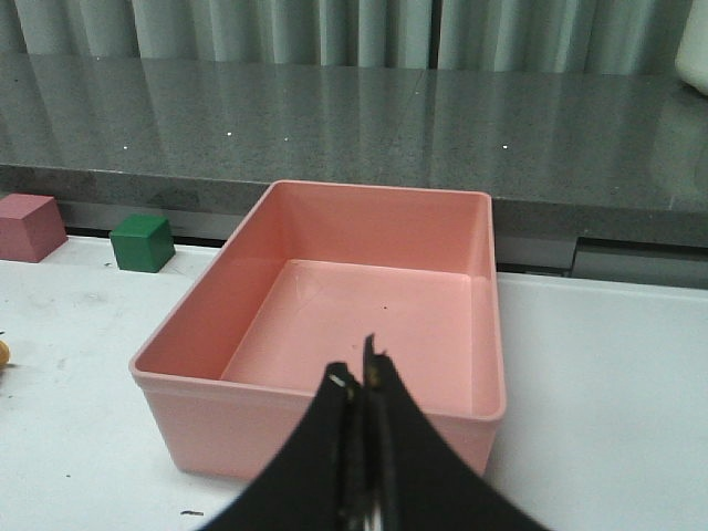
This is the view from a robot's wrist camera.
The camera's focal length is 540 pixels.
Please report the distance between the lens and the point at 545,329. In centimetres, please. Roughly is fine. 54 centimetres
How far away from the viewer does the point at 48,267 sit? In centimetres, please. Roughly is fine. 65 centimetres
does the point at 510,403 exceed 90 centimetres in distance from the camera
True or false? false
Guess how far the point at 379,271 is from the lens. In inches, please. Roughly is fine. 25 inches
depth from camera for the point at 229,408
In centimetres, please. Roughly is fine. 35 centimetres
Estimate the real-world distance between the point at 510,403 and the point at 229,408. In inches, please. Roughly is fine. 9 inches
